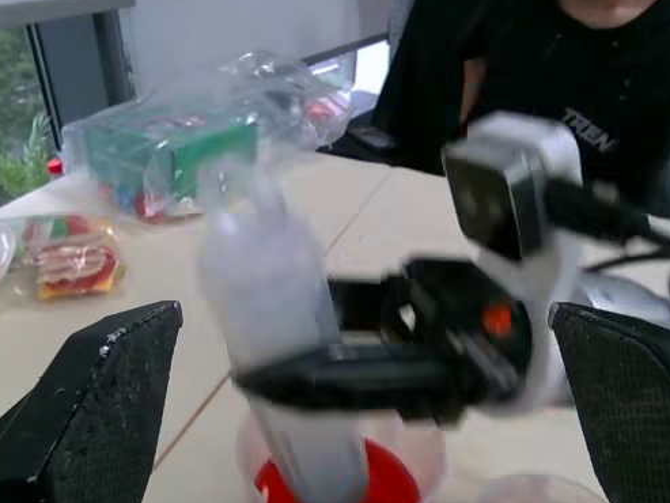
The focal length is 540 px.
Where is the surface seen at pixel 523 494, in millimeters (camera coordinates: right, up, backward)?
(91, -117, -253)

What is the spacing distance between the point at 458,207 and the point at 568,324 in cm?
12.2

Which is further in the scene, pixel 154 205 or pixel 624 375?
pixel 154 205

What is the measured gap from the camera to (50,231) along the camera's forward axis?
0.502 m

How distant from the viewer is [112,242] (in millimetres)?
499

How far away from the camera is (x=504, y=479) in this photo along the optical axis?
0.818ft

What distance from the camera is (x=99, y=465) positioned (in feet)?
0.214

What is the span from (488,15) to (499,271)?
876 mm

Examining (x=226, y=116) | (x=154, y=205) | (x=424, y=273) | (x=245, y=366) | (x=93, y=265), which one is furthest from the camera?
(x=226, y=116)

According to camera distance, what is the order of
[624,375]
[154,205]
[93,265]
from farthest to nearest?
[154,205]
[93,265]
[624,375]

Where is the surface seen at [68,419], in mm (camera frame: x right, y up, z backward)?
(-31, -19, -60)

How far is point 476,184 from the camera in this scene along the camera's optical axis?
0.640 ft

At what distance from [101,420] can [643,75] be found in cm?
101.9

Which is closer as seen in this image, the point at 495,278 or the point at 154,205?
the point at 495,278

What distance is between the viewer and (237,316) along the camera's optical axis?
16.0 centimetres

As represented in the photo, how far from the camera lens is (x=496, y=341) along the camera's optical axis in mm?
181

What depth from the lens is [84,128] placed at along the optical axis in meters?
0.595

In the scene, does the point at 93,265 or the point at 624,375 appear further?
the point at 93,265

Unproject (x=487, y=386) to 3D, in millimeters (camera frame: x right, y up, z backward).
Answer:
(49, -44, -172)

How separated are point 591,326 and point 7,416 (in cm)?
8.6

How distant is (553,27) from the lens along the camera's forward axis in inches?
35.98

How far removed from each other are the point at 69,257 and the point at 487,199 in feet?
1.314

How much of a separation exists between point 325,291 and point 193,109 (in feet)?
1.845
